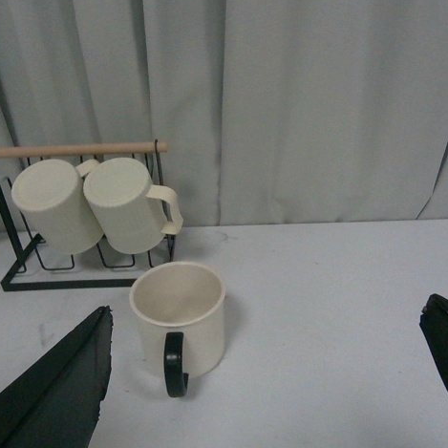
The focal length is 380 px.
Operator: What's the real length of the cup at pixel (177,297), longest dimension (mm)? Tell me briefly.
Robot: The estimate for the length of the cup at pixel (177,297) is 119 mm.
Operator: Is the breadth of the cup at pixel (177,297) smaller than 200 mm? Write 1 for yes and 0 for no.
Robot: 1
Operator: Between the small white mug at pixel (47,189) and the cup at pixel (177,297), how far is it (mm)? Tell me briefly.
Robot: The cup at pixel (177,297) and the small white mug at pixel (47,189) are 186 mm apart.
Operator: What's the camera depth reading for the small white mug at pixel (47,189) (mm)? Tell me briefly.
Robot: The depth of the small white mug at pixel (47,189) is 414 mm.
